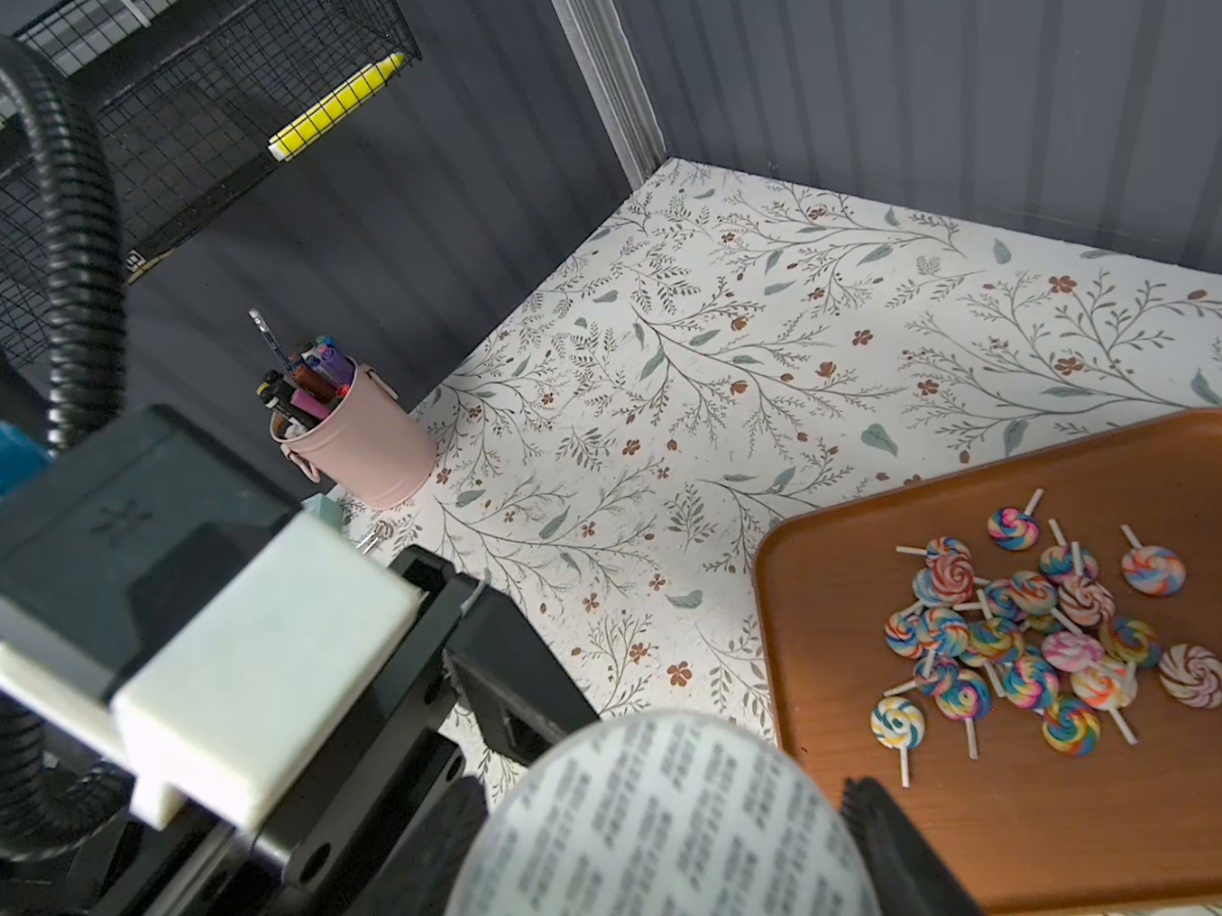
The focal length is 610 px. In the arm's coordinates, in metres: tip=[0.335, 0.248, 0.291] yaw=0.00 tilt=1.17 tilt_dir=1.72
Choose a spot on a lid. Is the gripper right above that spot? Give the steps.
Lid: at (670, 875)
Where the gripper would land: (678, 816)
Error right in the image ≈ 0.009 m
Error up in the image ≈ -0.011 m
Image right, in the arm's axes = (cos(yaw), sin(yaw)) = (cos(0.00), sin(0.00)) = (1.000, 0.000)
Image up, in the arm's axes = (-sin(yaw), cos(yaw)) = (0.000, 1.000)
Move = error right × image right + error up × image up = 0.009 × (1.000, 0.000) + (-0.011) × (0.000, 1.000) = (0.009, -0.011) m
Target = tip + move = (0.335, 0.248) + (0.009, -0.011) = (0.344, 0.237) m
Length of the move = √(0.009² + (-0.011)²) = 0.014 m
Lined up (within 0.02 m)? 0.014 < 0.02, so yes
